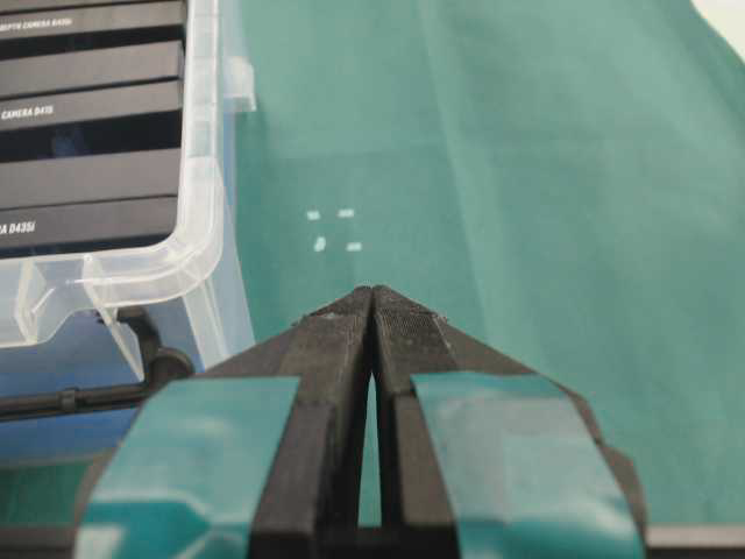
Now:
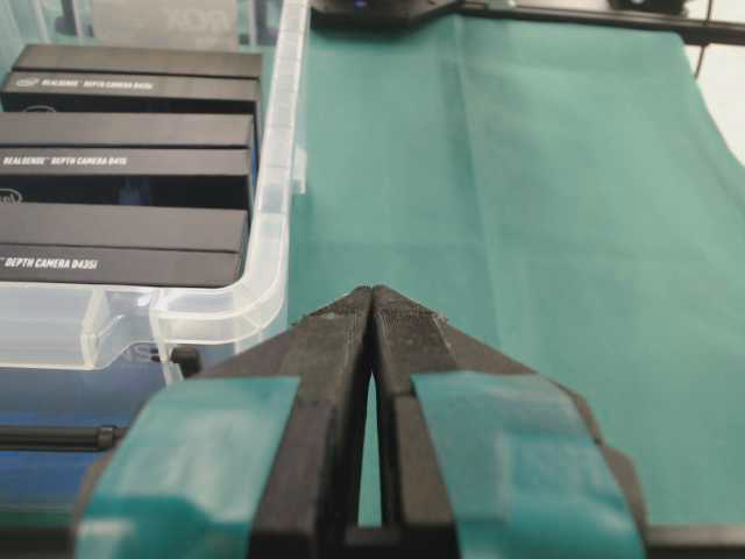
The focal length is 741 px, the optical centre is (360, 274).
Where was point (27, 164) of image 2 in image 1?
out of view
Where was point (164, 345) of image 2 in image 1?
[106, 309]
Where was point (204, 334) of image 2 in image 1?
[145, 294]
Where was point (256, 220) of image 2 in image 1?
[185, 165]
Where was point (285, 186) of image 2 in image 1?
[213, 124]
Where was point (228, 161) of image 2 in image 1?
[160, 95]
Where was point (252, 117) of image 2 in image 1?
[180, 42]
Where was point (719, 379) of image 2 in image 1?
[691, 255]
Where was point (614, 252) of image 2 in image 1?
[579, 135]
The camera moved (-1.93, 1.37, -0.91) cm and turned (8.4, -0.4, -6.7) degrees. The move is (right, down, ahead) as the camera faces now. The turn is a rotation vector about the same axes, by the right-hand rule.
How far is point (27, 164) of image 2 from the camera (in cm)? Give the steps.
In image 1: out of view, so can't triangulate
Depth by eye ≈ 36.5 cm
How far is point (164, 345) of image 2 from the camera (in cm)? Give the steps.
In image 1: (106, 309)
Lens distortion: small
Without the rotation = (106, 309) rotated by (-8.4, 0.4, 6.7) degrees = (99, 389)
Disparity in x = 99 - 164 = -65 px
Pixels from centre = 99 - 360 = -261 px
Depth = (focal length · move right - pixels from centre · move ahead) / disparity = (741 · (-1.93) - (-261) · (-0.91)) / (-65) = (-1430.13 - 237.51) / (-65) = -1667.64 / (-65) = 25.7 cm
